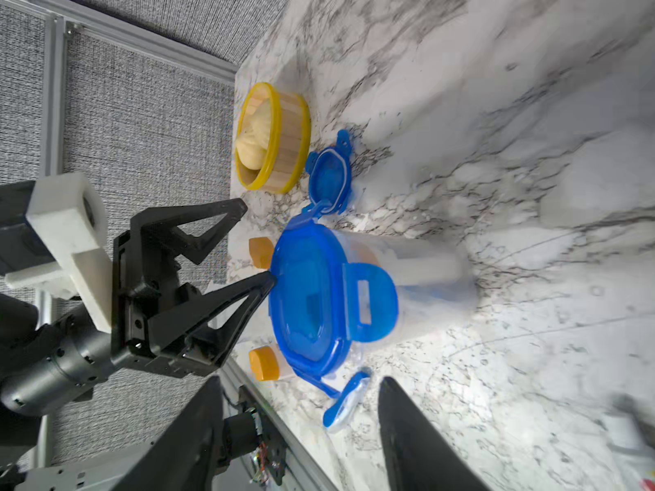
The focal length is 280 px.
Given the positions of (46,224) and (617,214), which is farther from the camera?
(617,214)

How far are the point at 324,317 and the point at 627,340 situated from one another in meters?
0.171

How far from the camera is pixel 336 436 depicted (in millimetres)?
363

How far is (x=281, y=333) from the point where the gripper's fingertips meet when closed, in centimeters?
8.9

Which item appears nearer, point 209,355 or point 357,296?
point 357,296

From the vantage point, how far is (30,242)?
11.2 cm

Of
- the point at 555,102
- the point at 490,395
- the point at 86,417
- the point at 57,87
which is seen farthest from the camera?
the point at 86,417

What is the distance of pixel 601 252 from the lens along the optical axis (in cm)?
18.0

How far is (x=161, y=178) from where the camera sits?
2.260 ft

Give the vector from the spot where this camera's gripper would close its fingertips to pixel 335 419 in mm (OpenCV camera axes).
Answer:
(17, 146, 241)

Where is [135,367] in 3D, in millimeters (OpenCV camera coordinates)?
(-121, 71, 162)

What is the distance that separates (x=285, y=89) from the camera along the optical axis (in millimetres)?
500

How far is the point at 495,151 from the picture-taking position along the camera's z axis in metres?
0.225

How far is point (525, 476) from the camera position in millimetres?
207

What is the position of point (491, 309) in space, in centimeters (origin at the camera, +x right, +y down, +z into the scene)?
(12.4, 4.5, 22.5)

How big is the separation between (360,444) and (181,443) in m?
0.323

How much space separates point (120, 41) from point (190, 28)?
6.73 inches

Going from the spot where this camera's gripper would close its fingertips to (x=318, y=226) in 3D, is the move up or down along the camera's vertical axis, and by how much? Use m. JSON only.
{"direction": "up", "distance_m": 0.059}

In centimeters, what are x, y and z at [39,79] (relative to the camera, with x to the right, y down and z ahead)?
(-62.6, -33.6, 52.7)

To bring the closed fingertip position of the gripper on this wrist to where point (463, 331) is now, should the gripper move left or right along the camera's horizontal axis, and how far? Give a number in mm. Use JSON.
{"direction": "right", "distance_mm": 120}

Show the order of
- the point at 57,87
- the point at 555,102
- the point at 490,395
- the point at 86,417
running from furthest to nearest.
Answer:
1. the point at 86,417
2. the point at 57,87
3. the point at 490,395
4. the point at 555,102

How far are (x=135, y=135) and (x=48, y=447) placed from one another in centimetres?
70.1

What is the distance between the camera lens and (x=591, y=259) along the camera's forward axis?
18.3cm

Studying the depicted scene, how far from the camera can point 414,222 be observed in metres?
0.280

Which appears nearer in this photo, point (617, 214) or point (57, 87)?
point (617, 214)

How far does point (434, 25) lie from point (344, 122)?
13.4 centimetres

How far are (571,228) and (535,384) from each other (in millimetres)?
99
